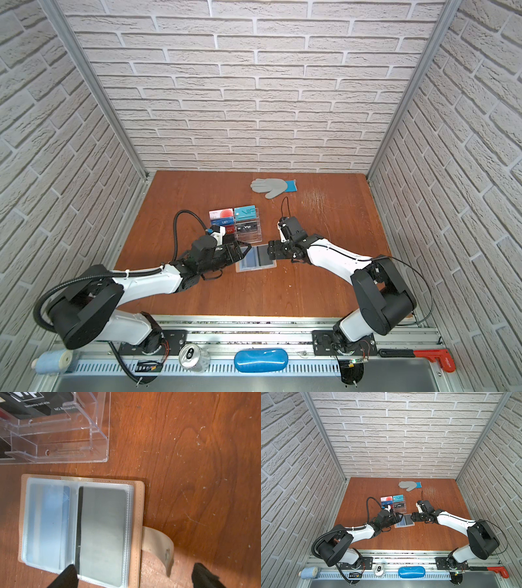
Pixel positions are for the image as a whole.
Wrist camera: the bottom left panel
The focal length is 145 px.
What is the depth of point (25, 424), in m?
0.158
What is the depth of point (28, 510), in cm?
17.5
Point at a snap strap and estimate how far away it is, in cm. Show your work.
Pixel: (157, 542)
Opposite edges: (153, 554), (169, 538)
Size in the image = sqrt((169 - 153)**2 + (554 - 538)**2) = 23 px
Physical size ~ 2.2 cm
Depth = focal length * physical size / size in the image = 145 * 2.2 / 23 = 13.9 cm
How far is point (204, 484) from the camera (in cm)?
12.9
